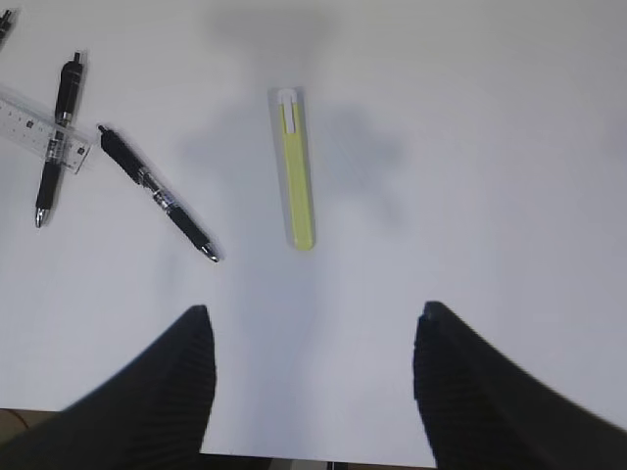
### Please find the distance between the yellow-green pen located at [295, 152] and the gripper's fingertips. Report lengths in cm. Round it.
Around 27 centimeters

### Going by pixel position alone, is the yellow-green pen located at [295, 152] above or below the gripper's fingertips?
Above

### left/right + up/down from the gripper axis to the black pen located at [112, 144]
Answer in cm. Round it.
Left by 15 centimeters, down by 4 centimeters

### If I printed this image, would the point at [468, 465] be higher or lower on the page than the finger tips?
Lower

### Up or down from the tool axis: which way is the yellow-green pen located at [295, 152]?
Down

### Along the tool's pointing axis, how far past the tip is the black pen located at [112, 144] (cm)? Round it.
Around 28 centimeters

